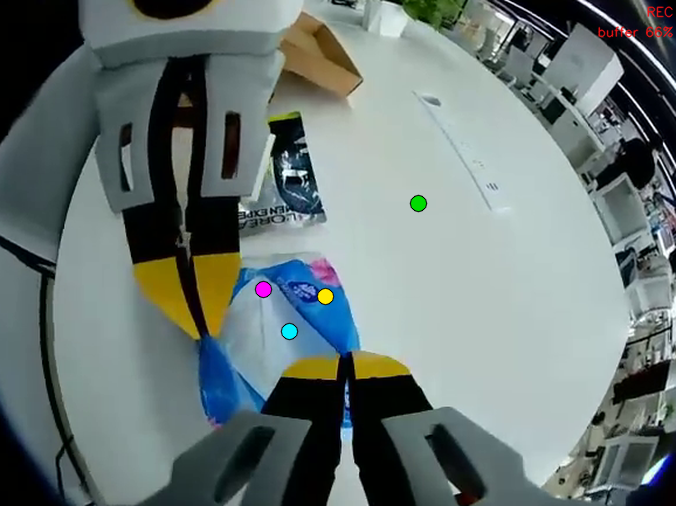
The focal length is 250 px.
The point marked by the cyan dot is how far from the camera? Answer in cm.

13.4

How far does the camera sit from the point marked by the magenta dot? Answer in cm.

14.4

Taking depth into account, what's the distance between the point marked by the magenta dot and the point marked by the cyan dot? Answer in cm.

3.0

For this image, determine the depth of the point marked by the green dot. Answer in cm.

26.1

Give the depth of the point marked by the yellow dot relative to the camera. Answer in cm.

15.2

